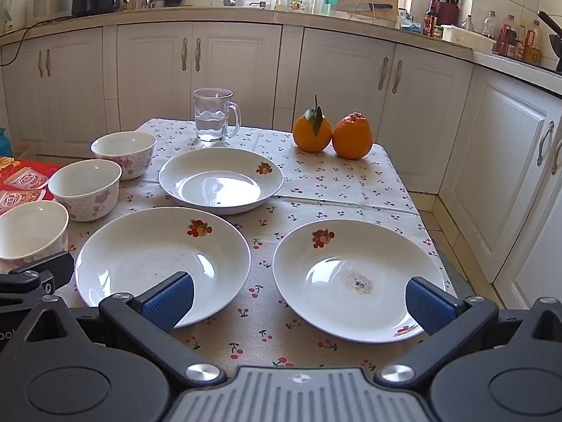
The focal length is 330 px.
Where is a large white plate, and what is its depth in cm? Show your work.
Position in the image: (217, 179)
Edges: (159, 180), (283, 180)
Size in the image = 283 - 159 = 124 px
Physical size ≈ 18.1 cm
Distance from the camera = focal length · physical size / size in the image = 330 · 18.1 / 124 = 48.2 cm
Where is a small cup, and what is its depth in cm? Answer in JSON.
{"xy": [72, 183], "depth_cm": 38.9}
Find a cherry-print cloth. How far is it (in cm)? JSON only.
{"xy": [256, 329], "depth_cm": 28.4}
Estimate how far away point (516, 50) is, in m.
1.292
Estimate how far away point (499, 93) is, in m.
1.042
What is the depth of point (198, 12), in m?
1.121
